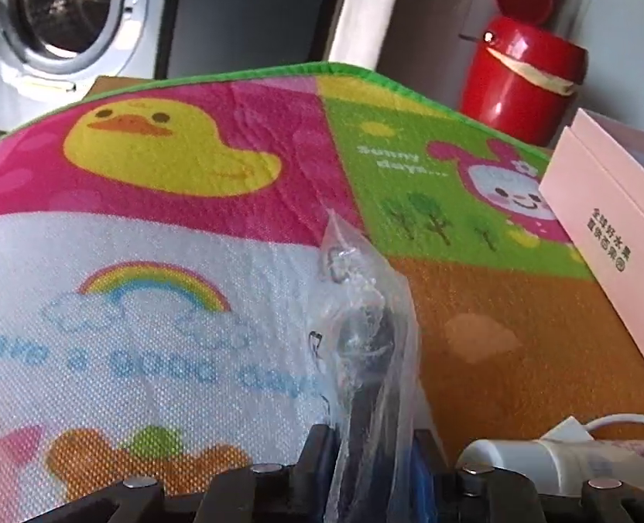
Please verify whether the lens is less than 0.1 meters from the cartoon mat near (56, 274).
no

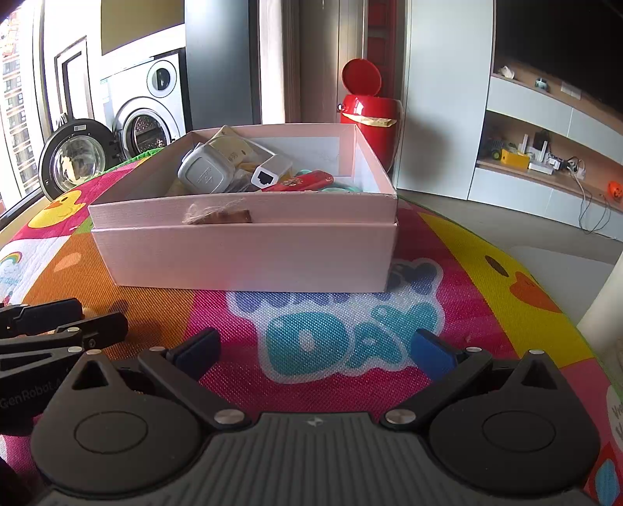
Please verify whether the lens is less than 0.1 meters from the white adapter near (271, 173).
no

